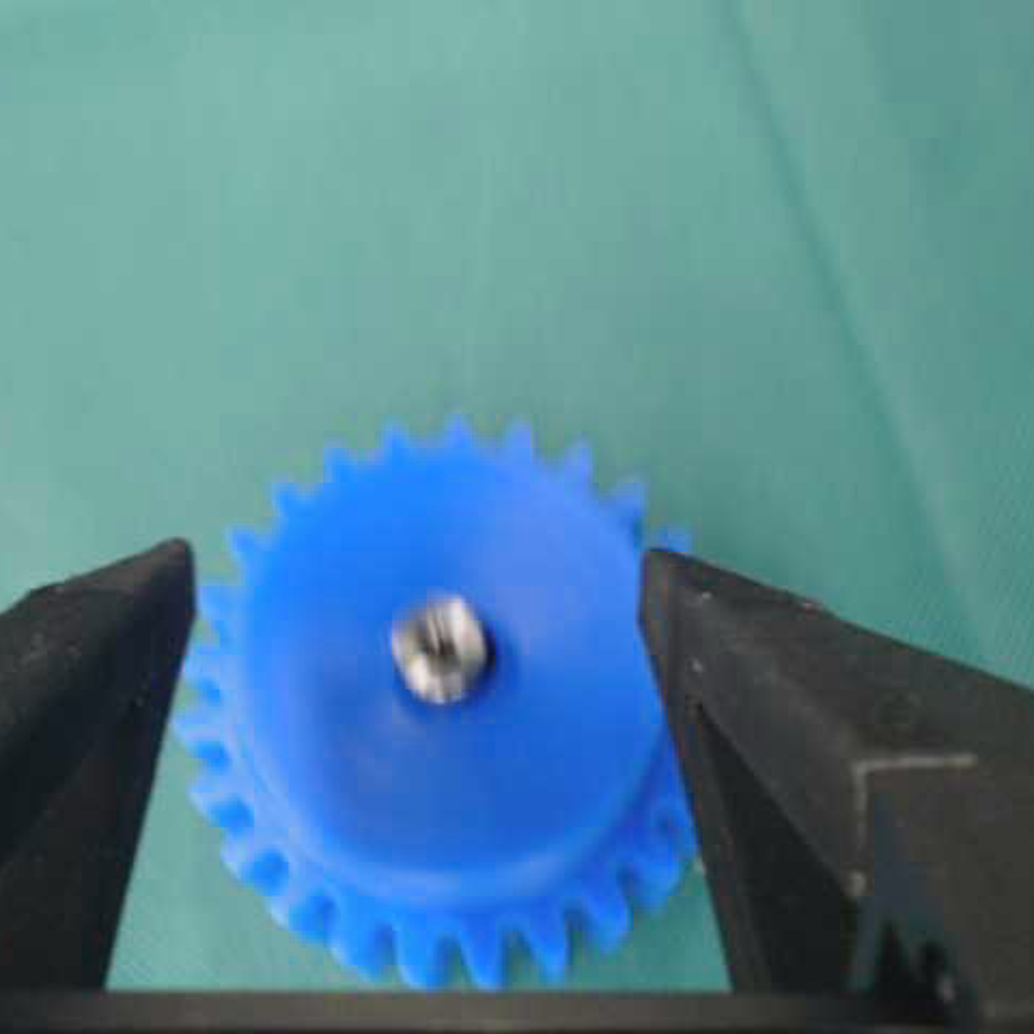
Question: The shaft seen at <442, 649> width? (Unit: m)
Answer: approximately 0.012 m

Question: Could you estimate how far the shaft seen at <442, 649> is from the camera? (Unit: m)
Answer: approximately 0.184 m

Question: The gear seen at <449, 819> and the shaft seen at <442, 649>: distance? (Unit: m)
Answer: approximately 0.022 m

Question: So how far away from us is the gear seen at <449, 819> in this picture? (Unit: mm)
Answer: approximately 179 mm

